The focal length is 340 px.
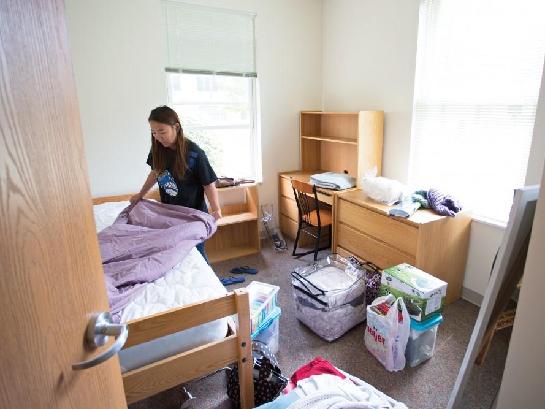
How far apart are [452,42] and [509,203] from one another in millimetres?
1248

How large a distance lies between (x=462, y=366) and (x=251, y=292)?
3.70ft

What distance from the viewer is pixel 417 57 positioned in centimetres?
275

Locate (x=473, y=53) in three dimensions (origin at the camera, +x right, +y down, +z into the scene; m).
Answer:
(1.42, -1.07, 2.38)

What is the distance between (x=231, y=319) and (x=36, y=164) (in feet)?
4.22

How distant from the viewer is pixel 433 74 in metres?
2.69

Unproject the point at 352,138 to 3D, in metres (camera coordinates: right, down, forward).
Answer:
(0.81, -0.66, 3.42)

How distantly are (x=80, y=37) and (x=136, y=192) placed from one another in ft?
4.39

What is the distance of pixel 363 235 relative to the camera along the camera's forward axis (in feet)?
9.32

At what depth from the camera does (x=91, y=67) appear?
287cm

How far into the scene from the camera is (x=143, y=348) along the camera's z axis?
4.54ft

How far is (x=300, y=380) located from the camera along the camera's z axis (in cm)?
143

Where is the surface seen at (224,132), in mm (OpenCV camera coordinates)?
(-500, -760, 3603)

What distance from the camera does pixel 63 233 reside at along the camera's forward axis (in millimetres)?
675

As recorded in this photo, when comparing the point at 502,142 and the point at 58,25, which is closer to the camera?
the point at 58,25

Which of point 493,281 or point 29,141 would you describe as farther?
point 493,281

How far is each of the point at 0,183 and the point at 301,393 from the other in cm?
118

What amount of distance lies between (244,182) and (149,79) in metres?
1.26

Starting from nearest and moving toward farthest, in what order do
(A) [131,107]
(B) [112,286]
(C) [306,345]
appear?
(B) [112,286]
(C) [306,345]
(A) [131,107]

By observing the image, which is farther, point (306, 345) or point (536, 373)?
point (306, 345)

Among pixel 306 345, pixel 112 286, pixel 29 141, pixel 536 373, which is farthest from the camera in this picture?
pixel 306 345

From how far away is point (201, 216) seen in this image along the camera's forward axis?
2167 mm

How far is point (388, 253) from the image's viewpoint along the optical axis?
8.53 feet
